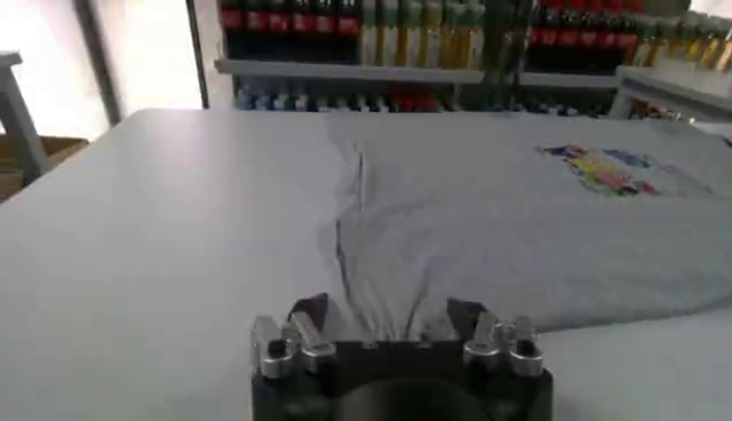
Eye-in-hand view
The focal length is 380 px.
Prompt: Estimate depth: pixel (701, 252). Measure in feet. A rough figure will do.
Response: Roughly 1 ft.

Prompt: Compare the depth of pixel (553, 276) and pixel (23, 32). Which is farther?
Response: That's pixel (23, 32).

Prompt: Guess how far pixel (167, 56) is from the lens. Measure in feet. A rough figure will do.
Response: 6 ft, roughly.

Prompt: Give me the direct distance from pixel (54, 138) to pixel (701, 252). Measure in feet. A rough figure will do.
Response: About 8 ft, straight-line.

